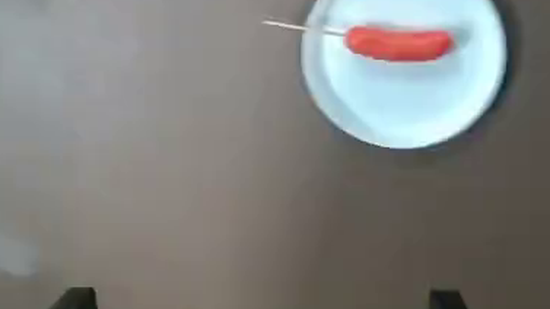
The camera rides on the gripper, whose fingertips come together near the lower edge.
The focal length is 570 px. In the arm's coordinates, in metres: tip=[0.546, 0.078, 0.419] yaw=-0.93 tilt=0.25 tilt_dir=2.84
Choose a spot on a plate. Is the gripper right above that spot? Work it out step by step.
Plate: pixel (403, 110)
Spot straight below the gripper: (375, 50)
Error right in the picture: about 0.027 m
Error up in the picture: about -0.064 m
Picture right, in the arm's axes = (cos(yaw), sin(yaw)) = (cos(-0.93), sin(-0.93)) = (0.598, -0.802)
Picture up, in the arm's axes = (-sin(yaw), cos(yaw)) = (0.802, 0.598)
Move = error right * picture right + error up * picture up = 0.027 * (0.598, -0.802) + (-0.064) * (0.802, 0.598) = (-0.035, -0.060) m
Target = tip + move = (0.546, 0.078) + (-0.035, -0.060) = (0.511, 0.018) m
Length of the move = sqrt((-0.035)^2 + (-0.060)^2) = 0.069 m
Lined up (within 0.02 m)? 0.069 >= 0.02, so no
